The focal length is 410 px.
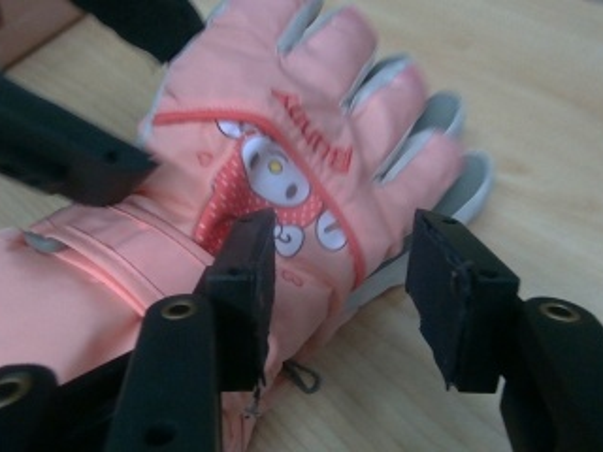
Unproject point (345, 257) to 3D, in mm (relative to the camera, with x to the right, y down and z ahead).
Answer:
(14, 10, 131)

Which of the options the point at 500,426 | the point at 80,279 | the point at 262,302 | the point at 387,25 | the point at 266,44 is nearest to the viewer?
the point at 262,302

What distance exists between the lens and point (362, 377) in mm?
166

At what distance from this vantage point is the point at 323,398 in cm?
16.4

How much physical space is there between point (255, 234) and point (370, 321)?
10.6 cm

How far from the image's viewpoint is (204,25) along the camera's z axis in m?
0.141

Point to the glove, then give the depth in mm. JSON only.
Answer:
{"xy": [281, 177], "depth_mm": 116}

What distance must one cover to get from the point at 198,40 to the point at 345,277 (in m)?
0.089

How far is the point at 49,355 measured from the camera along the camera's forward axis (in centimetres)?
8.2

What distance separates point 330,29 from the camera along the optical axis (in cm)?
13.7

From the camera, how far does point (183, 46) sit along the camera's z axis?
0.143m

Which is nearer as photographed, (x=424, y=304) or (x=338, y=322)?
(x=424, y=304)

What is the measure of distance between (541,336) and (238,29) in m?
0.110

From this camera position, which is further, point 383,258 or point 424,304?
point 383,258

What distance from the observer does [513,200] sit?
0.195 metres

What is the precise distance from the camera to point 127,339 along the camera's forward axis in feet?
0.284

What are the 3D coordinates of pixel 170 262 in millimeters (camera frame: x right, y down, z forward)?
(-31, 9, 96)

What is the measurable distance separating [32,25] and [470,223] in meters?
0.307
